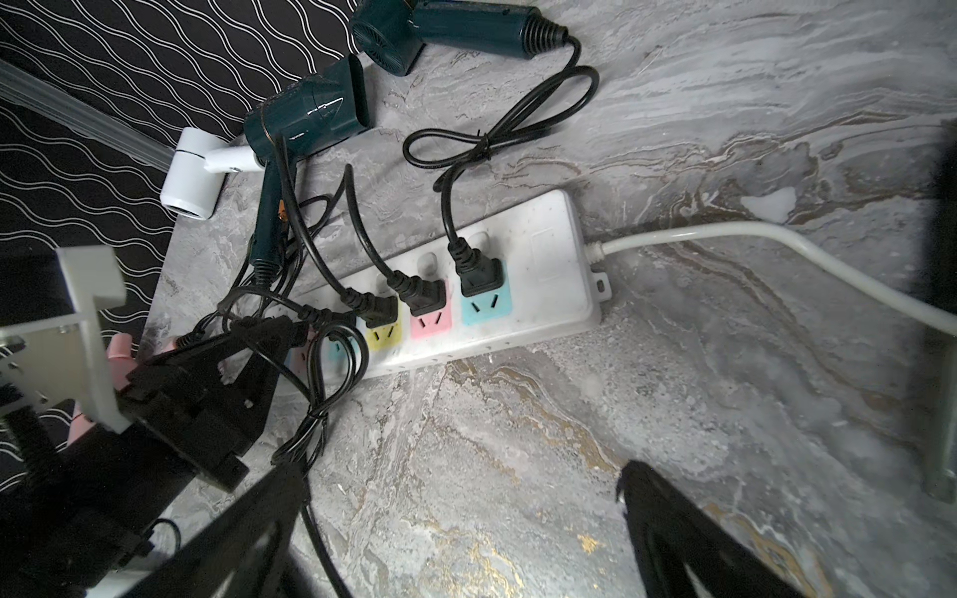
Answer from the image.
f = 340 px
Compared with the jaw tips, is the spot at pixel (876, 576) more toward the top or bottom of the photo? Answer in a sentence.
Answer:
The spot at pixel (876, 576) is nearer the bottom of the photo than the jaw tips.
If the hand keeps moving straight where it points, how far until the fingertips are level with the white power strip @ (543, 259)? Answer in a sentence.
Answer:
The fingertips would come level with the white power strip @ (543, 259) after a forward move of 12.1 cm.
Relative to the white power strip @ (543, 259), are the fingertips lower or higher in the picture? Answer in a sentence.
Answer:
The fingertips are lower in the picture.
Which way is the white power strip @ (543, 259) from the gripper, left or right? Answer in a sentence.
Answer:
The white power strip @ (543, 259) lies to the gripper's right.
